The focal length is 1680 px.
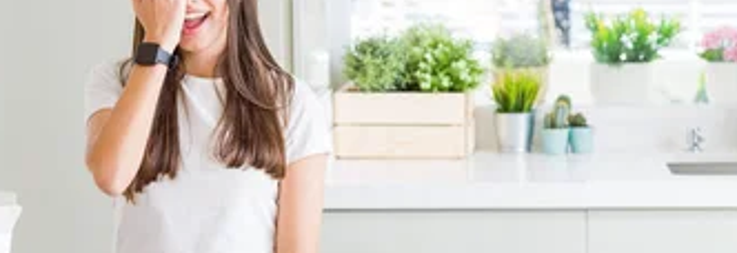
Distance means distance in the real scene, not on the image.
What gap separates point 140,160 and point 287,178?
0.26 m

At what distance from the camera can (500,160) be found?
3.98 m

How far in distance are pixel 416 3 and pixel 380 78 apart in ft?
1.63

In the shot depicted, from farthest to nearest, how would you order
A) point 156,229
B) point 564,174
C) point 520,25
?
point 520,25 → point 564,174 → point 156,229

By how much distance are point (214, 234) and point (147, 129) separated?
8.7 inches

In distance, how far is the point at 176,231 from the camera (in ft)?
8.92

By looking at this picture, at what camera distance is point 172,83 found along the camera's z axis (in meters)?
2.77

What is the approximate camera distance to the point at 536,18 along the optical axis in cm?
438

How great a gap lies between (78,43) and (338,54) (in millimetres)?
853

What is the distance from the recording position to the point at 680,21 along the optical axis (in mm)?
4346

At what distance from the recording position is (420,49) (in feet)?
13.0

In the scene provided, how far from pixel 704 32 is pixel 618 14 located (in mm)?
231

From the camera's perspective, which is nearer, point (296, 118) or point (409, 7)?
point (296, 118)

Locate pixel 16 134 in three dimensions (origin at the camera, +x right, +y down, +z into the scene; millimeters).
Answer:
(-777, 17, 3749)

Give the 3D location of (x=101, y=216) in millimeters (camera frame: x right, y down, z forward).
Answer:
(-591, 199, 3749)

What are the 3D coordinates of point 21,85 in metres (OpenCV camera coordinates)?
(-0.77, -0.09, 3.74)

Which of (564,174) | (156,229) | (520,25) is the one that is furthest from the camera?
(520,25)

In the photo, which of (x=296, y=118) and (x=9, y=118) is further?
(x=9, y=118)

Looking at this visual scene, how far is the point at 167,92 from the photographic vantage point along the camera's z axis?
9.03ft

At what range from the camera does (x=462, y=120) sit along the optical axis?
12.9ft

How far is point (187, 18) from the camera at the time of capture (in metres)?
2.69

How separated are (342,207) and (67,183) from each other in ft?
2.08

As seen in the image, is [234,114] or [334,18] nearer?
[234,114]
